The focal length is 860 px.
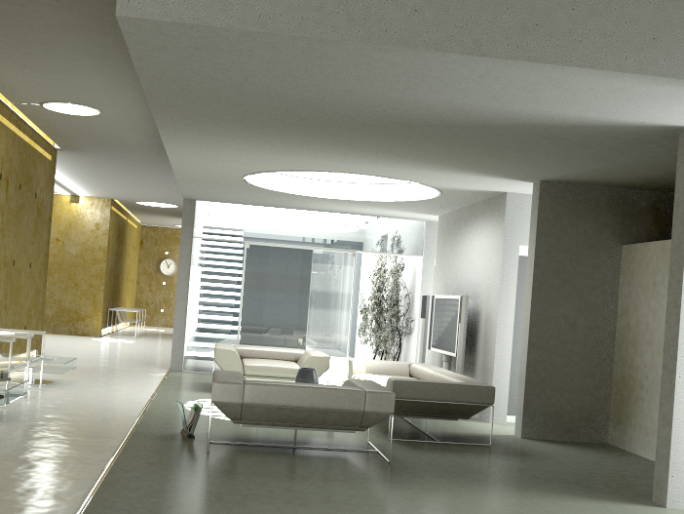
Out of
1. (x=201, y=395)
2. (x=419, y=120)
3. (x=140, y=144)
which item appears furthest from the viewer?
(x=140, y=144)

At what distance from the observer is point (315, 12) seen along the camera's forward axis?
4.79 m

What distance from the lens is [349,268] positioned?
45.5 ft

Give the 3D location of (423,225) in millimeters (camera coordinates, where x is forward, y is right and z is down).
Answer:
(14094, 1318, -502)

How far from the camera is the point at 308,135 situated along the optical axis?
759 cm

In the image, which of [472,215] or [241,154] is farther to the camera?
[472,215]

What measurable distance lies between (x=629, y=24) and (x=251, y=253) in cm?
922

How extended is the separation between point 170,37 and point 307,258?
29.2 feet

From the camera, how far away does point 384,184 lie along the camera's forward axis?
39.0 ft

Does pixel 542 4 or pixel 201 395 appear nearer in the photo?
pixel 542 4

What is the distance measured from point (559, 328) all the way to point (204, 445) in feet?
13.3

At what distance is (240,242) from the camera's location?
13.7 meters

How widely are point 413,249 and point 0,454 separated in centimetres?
892

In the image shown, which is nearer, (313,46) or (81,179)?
(313,46)

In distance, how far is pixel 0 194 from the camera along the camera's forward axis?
10.3 metres

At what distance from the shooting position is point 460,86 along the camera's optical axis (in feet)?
18.3

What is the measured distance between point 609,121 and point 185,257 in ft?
28.0

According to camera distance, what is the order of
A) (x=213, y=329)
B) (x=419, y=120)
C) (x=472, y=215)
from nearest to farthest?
(x=419, y=120) → (x=472, y=215) → (x=213, y=329)

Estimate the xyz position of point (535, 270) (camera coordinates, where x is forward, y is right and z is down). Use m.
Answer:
(9.09, 2.02, 0.15)

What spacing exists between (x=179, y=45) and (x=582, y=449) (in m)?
5.75

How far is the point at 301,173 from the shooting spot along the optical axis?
11769mm

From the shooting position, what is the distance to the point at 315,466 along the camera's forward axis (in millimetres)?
6550

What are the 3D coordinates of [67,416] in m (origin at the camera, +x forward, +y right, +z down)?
(7.99, -2.57, 1.50)
